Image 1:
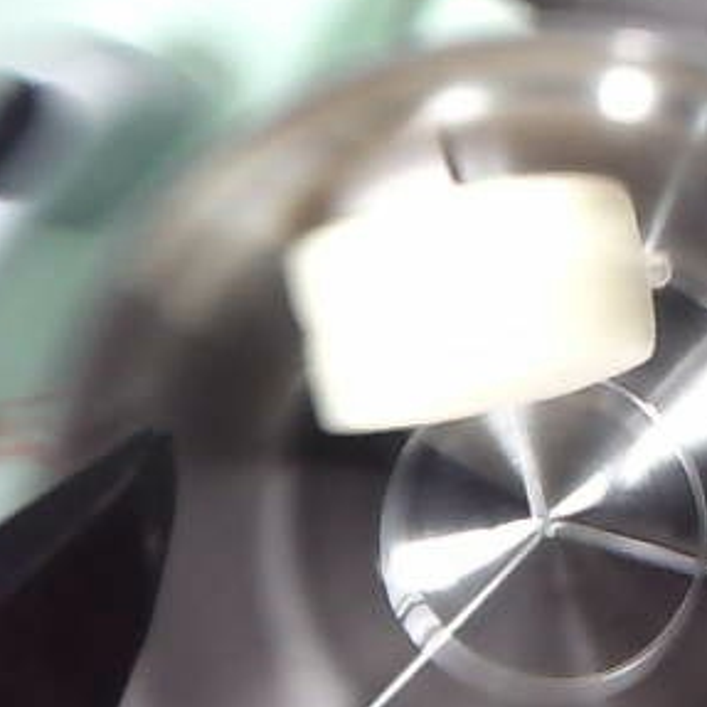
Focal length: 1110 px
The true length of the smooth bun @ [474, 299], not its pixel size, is 2.2 inches.
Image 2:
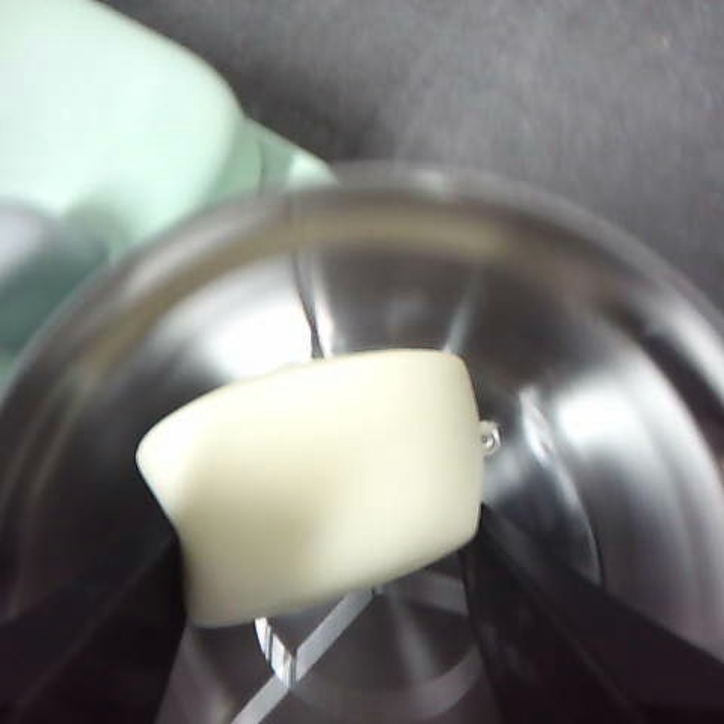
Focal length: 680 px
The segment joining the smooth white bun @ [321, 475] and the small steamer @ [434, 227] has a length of 2.1 inches.
